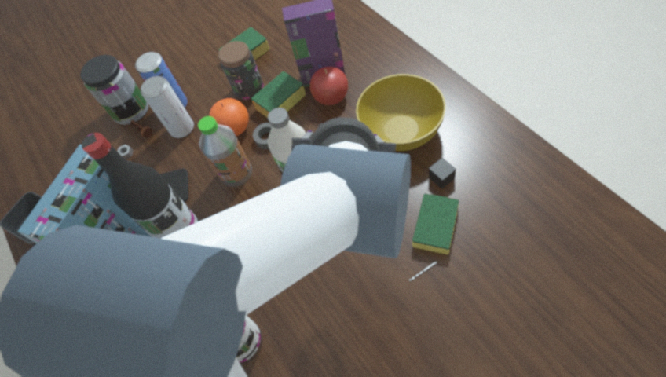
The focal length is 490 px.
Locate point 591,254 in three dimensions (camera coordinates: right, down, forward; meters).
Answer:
(0.406, 0.103, 0.764)

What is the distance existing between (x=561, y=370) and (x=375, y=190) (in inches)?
19.98

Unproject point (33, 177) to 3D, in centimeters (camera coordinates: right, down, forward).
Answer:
(-62.7, -2.2, 101.9)

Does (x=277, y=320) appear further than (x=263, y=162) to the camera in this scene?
No

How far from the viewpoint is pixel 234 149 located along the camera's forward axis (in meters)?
0.86

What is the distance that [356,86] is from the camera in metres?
1.01

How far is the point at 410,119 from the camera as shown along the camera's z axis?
944 mm

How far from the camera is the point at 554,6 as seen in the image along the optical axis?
200.0 cm

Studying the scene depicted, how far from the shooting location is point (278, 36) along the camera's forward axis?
3.697 ft

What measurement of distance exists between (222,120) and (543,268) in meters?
0.62

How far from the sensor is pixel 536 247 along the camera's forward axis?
2.566 feet

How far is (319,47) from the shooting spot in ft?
3.11

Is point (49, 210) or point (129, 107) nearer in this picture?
point (49, 210)

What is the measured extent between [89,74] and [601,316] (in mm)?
997

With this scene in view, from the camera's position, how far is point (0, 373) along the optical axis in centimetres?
155.4

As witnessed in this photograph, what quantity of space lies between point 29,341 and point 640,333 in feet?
2.49
